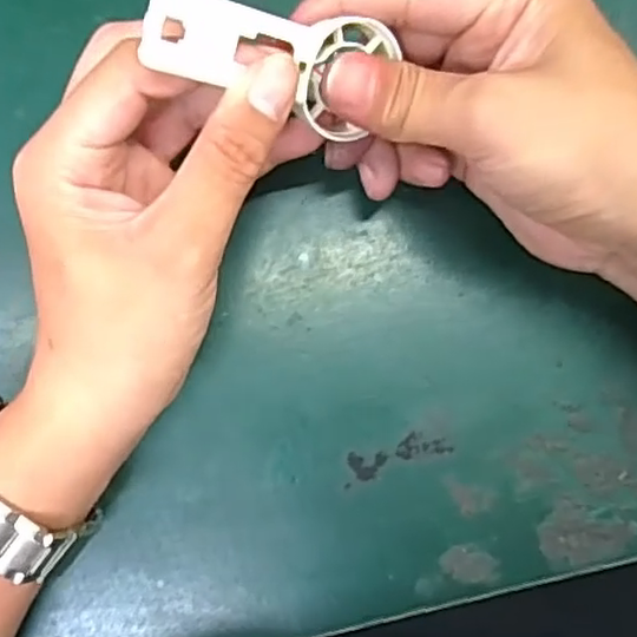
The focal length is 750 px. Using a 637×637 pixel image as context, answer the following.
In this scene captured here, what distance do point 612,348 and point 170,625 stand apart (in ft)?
0.722

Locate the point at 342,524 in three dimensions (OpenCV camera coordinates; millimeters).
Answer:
(9, 88, 315)

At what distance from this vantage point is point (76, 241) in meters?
0.229

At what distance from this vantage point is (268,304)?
318 mm

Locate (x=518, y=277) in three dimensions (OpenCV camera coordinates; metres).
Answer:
(0.083, -0.016, 0.323)

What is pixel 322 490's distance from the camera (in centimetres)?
31.5

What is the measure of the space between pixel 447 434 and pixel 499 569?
2.36 inches

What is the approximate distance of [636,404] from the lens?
1.052ft

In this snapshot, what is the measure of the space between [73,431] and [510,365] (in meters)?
0.180

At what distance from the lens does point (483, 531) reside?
12.41 inches

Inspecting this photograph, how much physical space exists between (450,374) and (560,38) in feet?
0.445

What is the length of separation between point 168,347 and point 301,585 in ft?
0.447

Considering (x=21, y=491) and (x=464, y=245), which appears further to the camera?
(x=464, y=245)

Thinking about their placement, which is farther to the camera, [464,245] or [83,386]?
[464,245]

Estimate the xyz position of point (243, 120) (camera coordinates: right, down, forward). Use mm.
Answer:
(-24, -60, 230)

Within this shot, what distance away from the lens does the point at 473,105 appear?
23.0 centimetres

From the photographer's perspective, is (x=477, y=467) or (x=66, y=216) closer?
(x=66, y=216)

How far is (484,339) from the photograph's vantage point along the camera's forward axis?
0.319m

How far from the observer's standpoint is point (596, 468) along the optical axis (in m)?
0.319

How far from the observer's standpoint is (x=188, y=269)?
0.737 ft

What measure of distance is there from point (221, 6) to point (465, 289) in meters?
0.156
